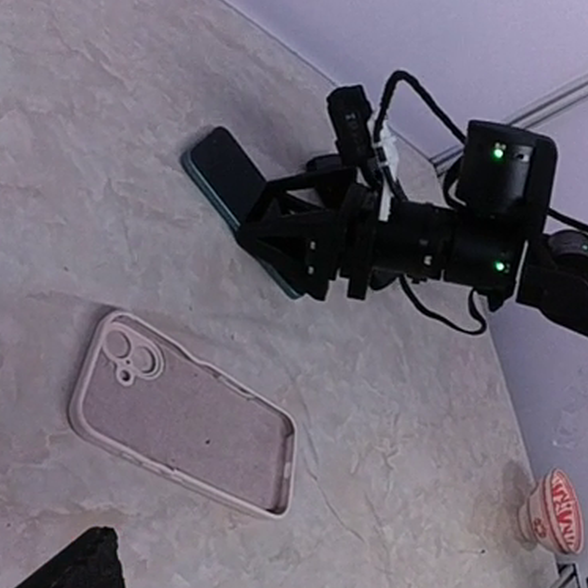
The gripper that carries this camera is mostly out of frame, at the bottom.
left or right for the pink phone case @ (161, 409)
left

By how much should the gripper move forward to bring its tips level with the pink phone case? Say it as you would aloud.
seventeen centimetres

